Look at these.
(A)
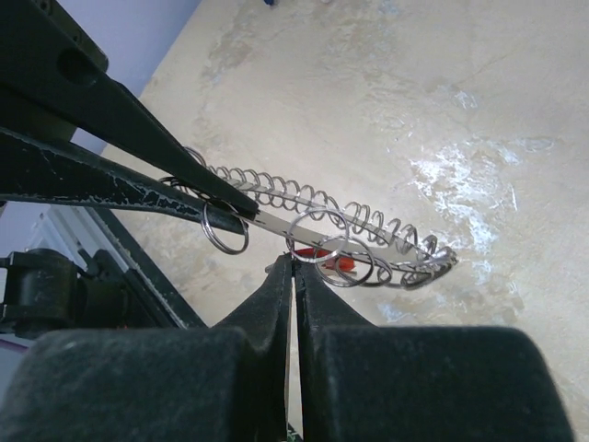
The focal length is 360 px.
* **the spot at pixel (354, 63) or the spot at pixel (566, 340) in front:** The spot at pixel (566, 340)
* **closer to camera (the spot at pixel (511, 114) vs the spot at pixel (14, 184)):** The spot at pixel (14, 184)
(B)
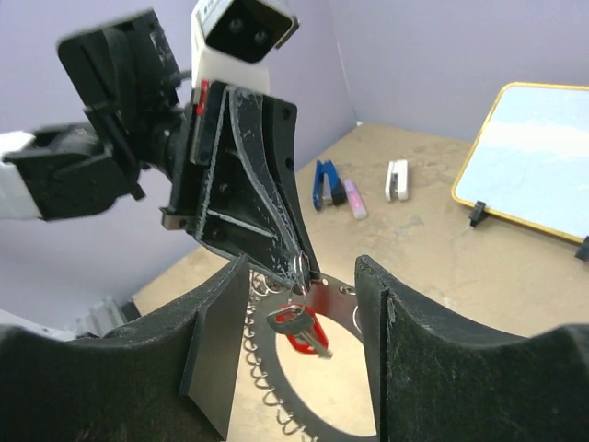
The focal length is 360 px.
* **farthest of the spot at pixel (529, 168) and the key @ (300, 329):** The spot at pixel (529, 168)
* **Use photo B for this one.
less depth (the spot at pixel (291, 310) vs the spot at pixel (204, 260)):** The spot at pixel (291, 310)
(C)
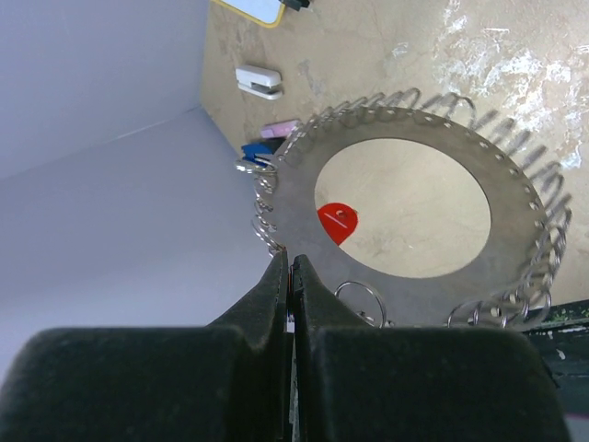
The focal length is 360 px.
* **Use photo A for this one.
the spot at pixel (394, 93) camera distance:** 14.9in
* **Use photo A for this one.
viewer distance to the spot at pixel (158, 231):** 19.4in
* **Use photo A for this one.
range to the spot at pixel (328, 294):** 4.0in
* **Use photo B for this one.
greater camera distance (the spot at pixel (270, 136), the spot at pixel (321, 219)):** The spot at pixel (321, 219)
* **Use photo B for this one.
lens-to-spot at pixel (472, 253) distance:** 21.1in
